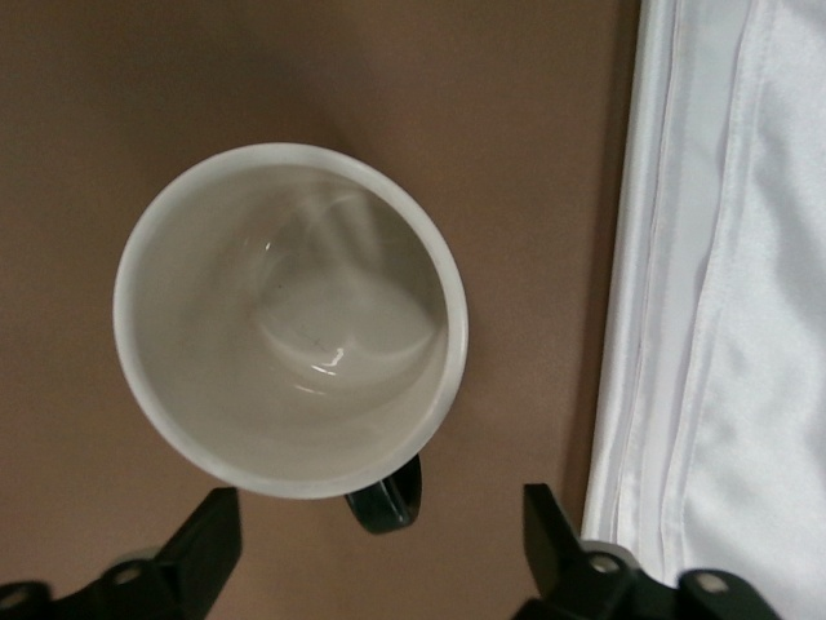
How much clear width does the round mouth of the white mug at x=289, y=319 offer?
85 mm

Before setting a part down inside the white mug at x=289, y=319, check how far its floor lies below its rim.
77 mm

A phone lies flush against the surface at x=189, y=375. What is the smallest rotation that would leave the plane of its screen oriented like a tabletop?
85 deg

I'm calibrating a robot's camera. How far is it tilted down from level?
80 deg

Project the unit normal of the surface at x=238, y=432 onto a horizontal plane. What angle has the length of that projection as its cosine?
4 deg

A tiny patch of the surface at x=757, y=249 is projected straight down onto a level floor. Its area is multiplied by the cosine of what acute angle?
4 deg

